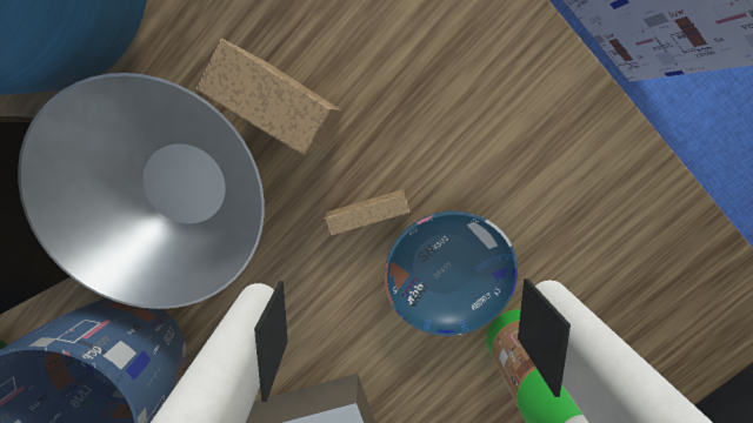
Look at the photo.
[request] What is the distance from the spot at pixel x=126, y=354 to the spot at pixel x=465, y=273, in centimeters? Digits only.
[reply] 23.6
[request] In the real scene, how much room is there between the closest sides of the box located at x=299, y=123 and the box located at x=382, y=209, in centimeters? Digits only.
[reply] 4.8
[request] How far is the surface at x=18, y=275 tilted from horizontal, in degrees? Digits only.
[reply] 90
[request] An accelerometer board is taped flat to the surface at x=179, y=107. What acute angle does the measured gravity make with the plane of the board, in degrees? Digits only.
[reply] 38
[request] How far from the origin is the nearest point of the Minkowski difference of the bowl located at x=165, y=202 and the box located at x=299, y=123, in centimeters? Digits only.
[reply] 0.8
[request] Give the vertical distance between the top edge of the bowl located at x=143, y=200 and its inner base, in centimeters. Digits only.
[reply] 5.0
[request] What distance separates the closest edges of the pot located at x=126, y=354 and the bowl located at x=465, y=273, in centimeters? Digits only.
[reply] 16.3
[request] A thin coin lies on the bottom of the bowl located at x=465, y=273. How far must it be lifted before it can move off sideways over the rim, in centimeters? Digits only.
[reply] 2.3
